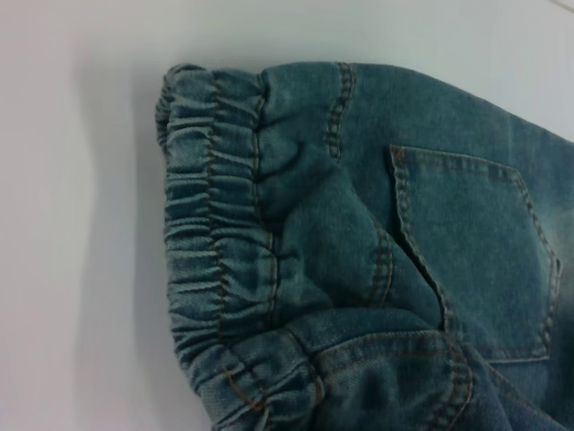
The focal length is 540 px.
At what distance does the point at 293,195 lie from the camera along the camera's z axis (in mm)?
245

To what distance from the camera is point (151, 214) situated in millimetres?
220

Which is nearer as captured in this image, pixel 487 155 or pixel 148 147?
pixel 148 147

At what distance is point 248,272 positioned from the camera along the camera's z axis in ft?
0.732

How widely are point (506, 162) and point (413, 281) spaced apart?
0.465 ft

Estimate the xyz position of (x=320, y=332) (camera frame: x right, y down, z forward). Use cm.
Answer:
(1.6, 4.6, 22.1)

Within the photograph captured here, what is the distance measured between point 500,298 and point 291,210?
150mm

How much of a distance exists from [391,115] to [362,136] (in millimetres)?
25

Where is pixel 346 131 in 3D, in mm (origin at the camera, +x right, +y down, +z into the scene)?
(34, -44, 279)

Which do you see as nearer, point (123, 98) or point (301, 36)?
point (123, 98)

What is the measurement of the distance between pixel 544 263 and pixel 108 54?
28.0 cm

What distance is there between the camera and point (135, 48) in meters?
0.236

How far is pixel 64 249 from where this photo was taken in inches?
7.86

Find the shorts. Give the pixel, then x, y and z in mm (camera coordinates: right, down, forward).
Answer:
[360, 259], at (35, 19, 241)

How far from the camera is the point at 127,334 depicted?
0.203 meters

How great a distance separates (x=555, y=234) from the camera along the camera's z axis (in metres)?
0.359

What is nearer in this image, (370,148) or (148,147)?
(148,147)

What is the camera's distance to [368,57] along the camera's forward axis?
12.25 inches
